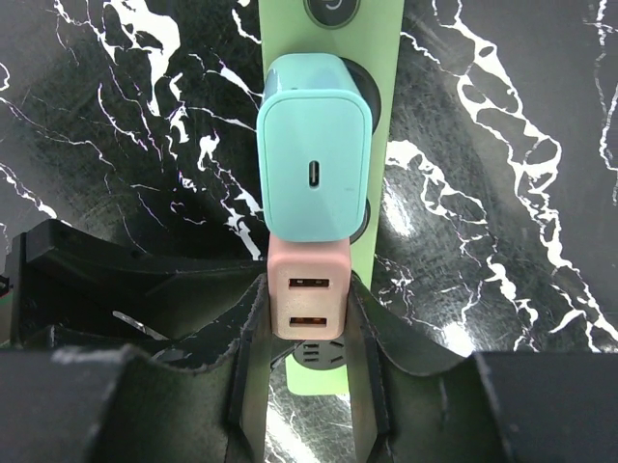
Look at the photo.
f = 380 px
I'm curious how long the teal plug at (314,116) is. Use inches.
2.4
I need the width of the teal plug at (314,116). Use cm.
2.9
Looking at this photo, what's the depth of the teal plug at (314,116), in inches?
3.7
